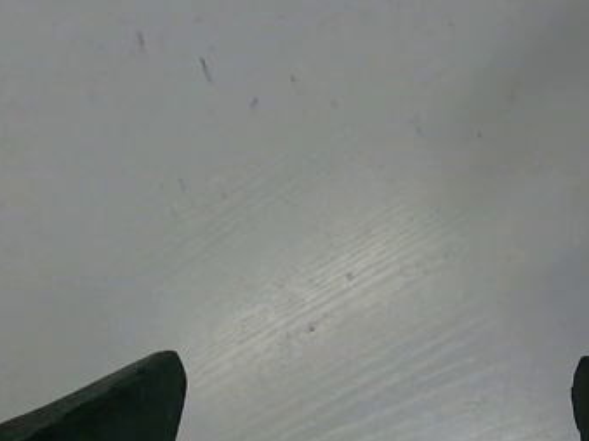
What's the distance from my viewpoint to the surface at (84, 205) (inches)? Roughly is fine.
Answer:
13 in.
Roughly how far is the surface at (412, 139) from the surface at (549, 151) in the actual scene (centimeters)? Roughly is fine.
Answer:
5 cm.
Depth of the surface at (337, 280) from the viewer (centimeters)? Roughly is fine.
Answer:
28 cm.
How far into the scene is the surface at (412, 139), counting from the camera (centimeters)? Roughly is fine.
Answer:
27 cm.
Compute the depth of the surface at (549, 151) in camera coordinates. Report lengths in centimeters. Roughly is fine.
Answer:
24 cm.
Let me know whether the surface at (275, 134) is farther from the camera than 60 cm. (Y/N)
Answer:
N.
